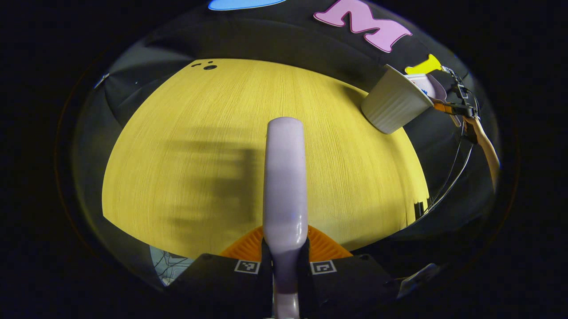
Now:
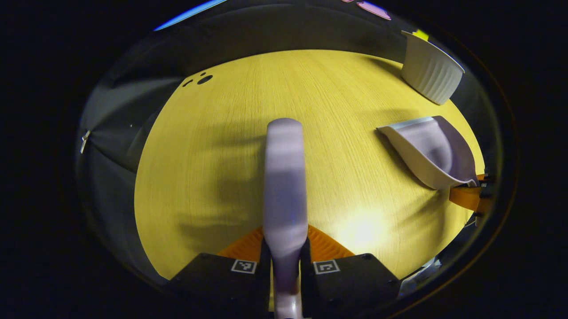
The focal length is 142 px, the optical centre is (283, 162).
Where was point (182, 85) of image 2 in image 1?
[191, 65]
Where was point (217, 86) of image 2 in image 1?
[216, 76]
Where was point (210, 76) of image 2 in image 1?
[215, 66]
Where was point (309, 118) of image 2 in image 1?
[264, 114]
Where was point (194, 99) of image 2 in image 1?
[195, 81]
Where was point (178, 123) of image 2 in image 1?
[177, 94]
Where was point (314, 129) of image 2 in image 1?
[264, 121]
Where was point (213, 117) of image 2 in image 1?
[205, 97]
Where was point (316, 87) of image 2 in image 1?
[281, 97]
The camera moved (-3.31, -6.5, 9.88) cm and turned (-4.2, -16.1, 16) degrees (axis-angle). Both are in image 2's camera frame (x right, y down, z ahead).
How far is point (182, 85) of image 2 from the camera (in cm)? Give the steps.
Match in image 1: (191, 65)
Lens distortion: too large to triangulate
Estimated depth ≈ 34.9 cm
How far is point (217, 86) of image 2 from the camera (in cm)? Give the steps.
Match in image 1: (216, 76)
Lens distortion: too large to triangulate
Estimated depth ≈ 28.1 cm
